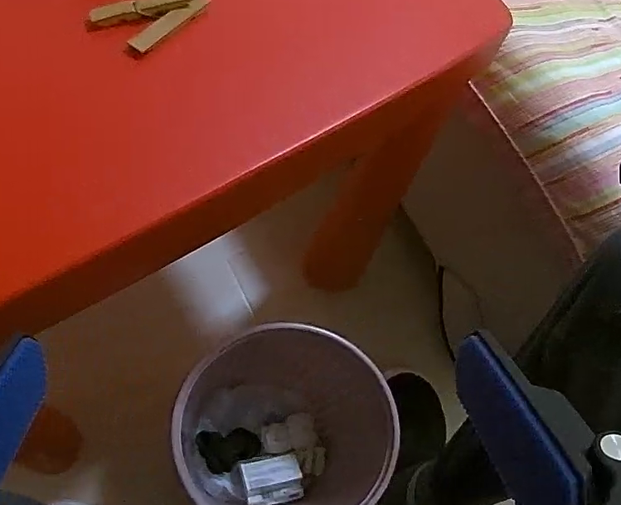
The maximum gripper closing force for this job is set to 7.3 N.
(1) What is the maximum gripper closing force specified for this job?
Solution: 7.3 N
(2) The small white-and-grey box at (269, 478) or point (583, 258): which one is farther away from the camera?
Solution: the small white-and-grey box at (269, 478)
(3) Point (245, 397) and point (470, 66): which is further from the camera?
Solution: point (245, 397)
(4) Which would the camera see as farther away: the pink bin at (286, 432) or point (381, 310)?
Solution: point (381, 310)
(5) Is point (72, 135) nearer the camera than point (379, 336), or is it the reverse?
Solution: point (72, 135)
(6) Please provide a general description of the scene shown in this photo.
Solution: The photo looks down past the corner of a glossy red table towards a tiled floor, where an open bin holds several discarded items. A fabric-covered piece of furniture stands at the upper right, and part of a person in dark clothing is visible at the right. Two blue-padded gripper fingers appear at the left and right edges.
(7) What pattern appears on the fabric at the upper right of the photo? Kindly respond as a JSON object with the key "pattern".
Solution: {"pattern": "multicoloured stripes"}
